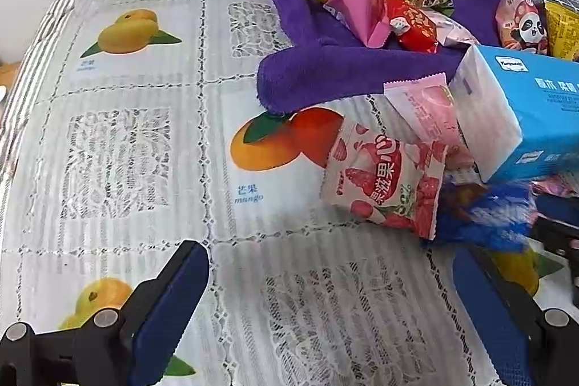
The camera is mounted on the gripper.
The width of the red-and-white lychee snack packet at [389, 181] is 6.8 centimeters.
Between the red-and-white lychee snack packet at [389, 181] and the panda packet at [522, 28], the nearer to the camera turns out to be the red-and-white lychee snack packet.
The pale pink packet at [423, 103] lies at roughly 24.0 centimeters from the camera.
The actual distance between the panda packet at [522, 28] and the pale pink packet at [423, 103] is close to 18.0 centimeters.
